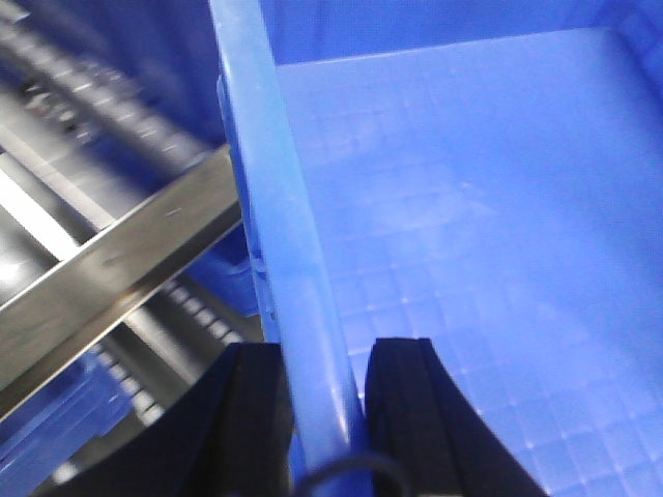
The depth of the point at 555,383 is 277 mm.
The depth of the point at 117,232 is 371 mm.
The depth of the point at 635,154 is 362 mm.
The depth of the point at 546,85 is 370 mm.
